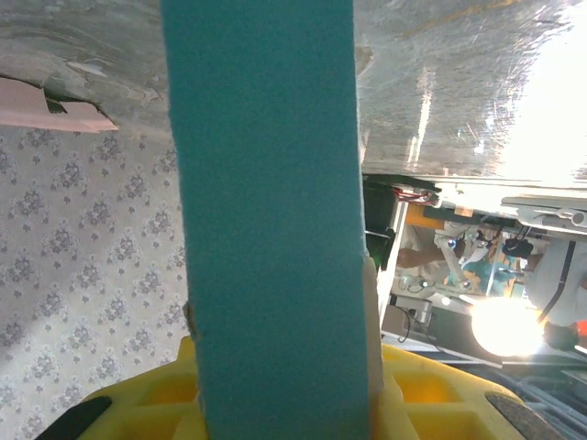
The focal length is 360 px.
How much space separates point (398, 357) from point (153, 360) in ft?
2.70

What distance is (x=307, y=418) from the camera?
6.1cm

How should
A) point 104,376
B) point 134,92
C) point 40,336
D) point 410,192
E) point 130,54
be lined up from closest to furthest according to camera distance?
1. point 130,54
2. point 134,92
3. point 410,192
4. point 40,336
5. point 104,376

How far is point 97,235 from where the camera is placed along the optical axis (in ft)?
2.33

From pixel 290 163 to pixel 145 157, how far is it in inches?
28.75

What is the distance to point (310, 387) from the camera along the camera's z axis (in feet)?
0.20

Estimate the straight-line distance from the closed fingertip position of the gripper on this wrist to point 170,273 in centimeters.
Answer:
72.5

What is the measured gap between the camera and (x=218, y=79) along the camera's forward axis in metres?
0.05

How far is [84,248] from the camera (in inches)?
27.77

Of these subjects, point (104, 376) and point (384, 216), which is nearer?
point (384, 216)

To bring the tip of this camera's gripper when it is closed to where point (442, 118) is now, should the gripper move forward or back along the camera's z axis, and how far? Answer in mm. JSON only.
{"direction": "forward", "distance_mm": 58}

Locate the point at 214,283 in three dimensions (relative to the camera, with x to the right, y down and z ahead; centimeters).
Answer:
(-1.3, 1.0, 5.7)

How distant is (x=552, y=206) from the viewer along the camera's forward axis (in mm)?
318

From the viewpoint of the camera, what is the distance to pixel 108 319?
73.8 centimetres

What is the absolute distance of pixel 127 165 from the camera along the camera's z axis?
27.76 inches

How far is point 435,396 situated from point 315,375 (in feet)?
0.09

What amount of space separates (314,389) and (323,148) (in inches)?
1.58

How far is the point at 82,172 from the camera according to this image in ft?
2.25

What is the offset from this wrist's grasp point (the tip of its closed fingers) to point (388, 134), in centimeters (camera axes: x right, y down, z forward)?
(5.2, -8.5, 11.1)

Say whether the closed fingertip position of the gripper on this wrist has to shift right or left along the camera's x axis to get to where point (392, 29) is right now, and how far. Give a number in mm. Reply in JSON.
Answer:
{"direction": "right", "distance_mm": 22}

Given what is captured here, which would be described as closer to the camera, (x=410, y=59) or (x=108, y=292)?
(x=410, y=59)

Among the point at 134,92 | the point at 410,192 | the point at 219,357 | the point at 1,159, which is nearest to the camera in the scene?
the point at 219,357

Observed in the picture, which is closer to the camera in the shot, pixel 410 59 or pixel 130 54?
pixel 410 59

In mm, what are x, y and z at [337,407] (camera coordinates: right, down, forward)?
(7, 32, 61)

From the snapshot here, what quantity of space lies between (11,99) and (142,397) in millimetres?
310

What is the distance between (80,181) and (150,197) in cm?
13.1

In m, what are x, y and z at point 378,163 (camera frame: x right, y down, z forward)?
(0.083, -0.056, 0.354)
